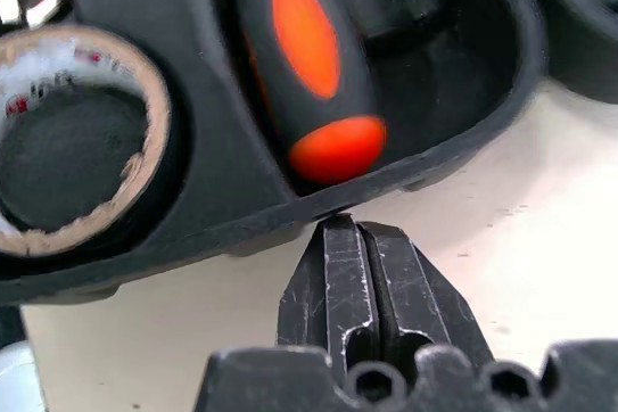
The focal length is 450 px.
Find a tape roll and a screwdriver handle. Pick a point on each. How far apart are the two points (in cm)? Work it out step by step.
Tape roll: pixel (25, 66), depth ≈ 10.5 cm
Screwdriver handle: pixel (305, 49), depth ≈ 9.7 cm
Difference across the image ≈ 6.6 cm
Depth difference = 10.5 − 9.7 = 0.8 cm
Distance = √(difference across the image² + depth difference²) = √(6.6² + 0.8²) = 6.6 cm
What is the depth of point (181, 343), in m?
0.113
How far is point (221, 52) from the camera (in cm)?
10.2
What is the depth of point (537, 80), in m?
0.093
